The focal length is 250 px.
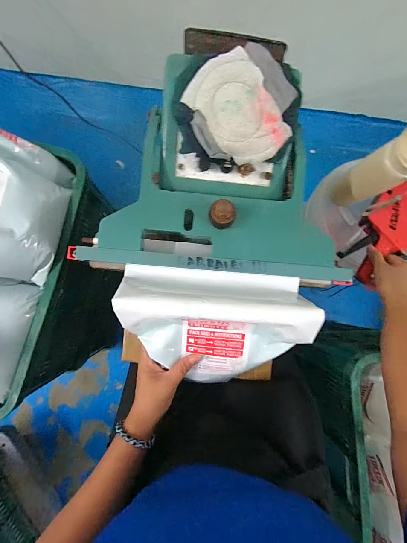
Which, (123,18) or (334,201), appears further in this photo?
(123,18)

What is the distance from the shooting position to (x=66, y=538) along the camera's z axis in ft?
0.915

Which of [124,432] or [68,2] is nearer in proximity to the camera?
[124,432]

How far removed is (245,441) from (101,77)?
133.4cm

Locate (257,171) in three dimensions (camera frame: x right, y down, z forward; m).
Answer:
(0.074, -0.137, 0.348)

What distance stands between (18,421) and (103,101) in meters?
1.282

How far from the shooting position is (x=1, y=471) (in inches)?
29.84

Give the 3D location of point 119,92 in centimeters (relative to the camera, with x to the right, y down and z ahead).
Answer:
(-36.3, -77.2, 109.6)

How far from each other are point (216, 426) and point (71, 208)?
47.3 cm

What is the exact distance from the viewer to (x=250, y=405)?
0.453 m

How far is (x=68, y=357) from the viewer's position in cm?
62.9

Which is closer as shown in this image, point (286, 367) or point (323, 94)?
point (286, 367)

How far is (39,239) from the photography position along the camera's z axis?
0.435 meters

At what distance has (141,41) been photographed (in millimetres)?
1016

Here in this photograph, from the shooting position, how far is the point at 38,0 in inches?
30.56

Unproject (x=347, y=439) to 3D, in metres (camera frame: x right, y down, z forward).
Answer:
(0.293, 0.339, 0.513)

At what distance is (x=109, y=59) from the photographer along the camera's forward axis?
100.6cm

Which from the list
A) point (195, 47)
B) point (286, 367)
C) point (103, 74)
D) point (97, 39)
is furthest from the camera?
point (103, 74)

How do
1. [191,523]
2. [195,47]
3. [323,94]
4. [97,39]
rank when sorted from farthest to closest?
[323,94] → [97,39] → [195,47] → [191,523]

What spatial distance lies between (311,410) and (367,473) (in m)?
0.153

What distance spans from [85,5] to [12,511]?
1.596 meters

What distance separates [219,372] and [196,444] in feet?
0.441

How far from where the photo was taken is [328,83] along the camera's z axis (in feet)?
4.063
